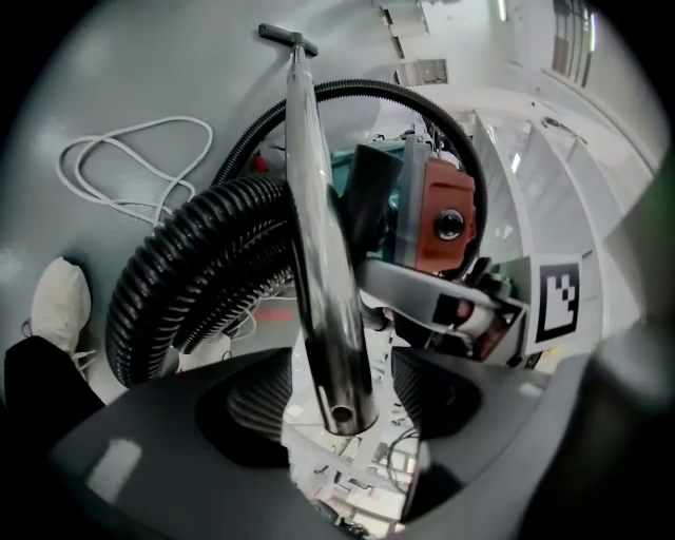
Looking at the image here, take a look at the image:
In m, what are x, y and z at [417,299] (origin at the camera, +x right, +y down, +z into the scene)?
(0.054, 0.021, 0.105)

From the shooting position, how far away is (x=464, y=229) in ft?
0.633

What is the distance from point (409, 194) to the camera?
0.184 meters

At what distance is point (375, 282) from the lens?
0.422 ft

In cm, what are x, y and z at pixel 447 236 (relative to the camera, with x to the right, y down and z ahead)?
(15.3, -4.7, 20.0)

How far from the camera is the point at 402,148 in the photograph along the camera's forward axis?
26.0 centimetres

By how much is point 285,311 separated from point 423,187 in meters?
0.468

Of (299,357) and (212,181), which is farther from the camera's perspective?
(299,357)

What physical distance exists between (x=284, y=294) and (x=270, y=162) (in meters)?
0.341

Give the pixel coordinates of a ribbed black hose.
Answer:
(178, 264)

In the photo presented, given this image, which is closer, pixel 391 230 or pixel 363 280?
pixel 363 280

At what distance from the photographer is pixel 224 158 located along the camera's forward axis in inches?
9.40

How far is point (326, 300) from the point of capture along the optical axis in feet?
0.283

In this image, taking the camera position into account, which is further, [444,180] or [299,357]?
[299,357]

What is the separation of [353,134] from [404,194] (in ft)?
2.348

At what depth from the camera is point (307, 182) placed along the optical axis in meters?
0.090

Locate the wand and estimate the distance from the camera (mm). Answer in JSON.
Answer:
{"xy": [315, 232], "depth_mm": 89}

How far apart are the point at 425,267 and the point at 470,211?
0.354 feet

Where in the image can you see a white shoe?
[59, 300]

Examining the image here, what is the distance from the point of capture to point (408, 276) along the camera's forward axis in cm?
11.1
